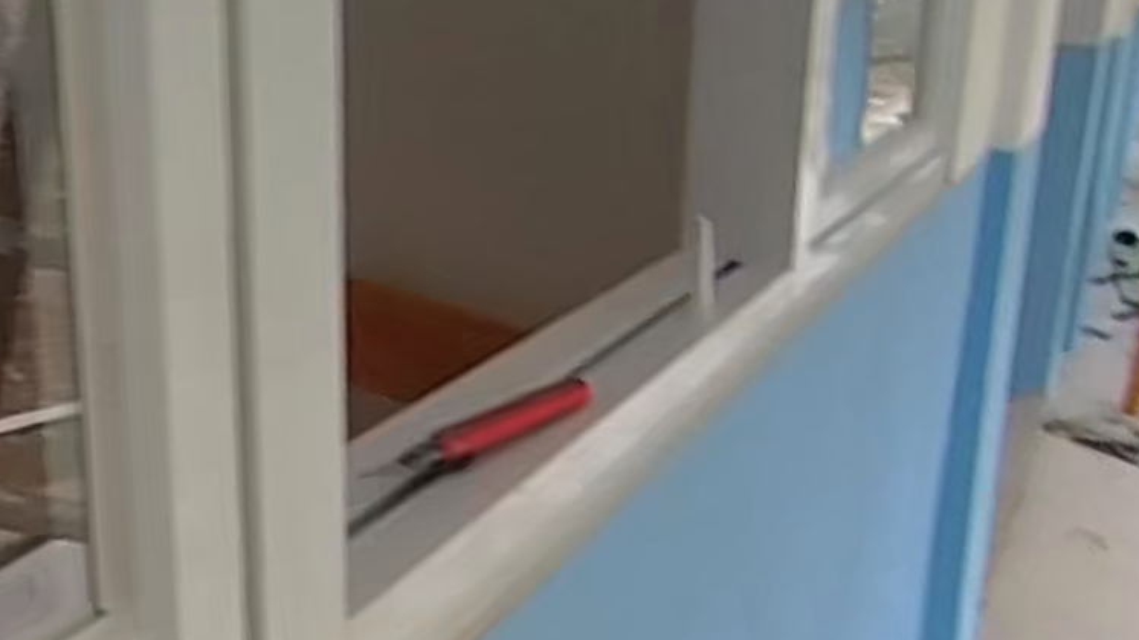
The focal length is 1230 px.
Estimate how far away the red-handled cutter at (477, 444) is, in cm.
64.2
